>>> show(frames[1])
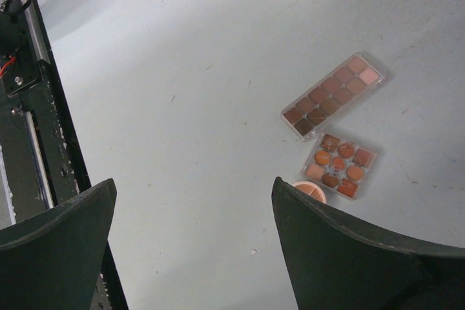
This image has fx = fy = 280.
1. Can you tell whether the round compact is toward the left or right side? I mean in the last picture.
Right.
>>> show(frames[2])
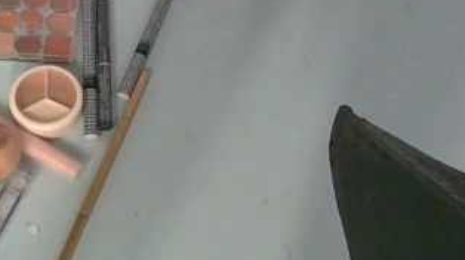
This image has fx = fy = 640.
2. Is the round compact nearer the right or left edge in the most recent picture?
Left.
